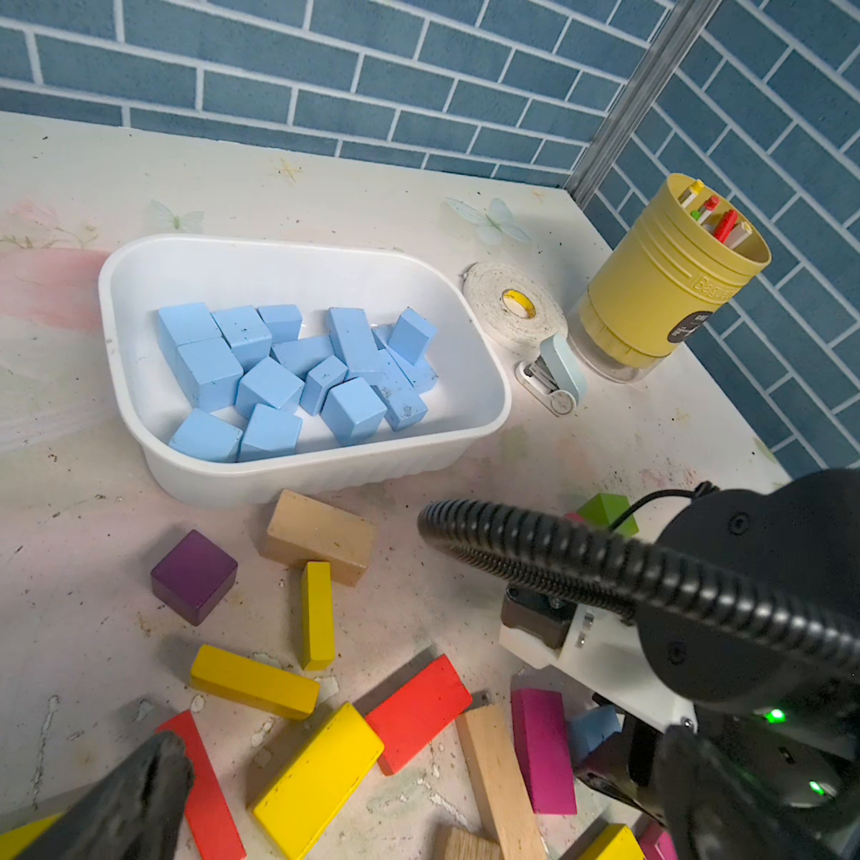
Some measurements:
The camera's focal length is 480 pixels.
Prompt: side-to-side offset of the white tray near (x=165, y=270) from fingertips
Response: 15.8 centimeters to the left.

Prompt: Figure out the distance from the fingertips to the blue block near (x=208, y=440).
Response: 22.6 centimeters.

Prompt: How close are the fingertips to the purple cube near (x=193, y=575), distance-wise?
Response: 18.1 centimeters.

Prompt: How much should the hand move up or down, in its own frame, to line up with the white tray?
Response: 5.2 centimeters up.

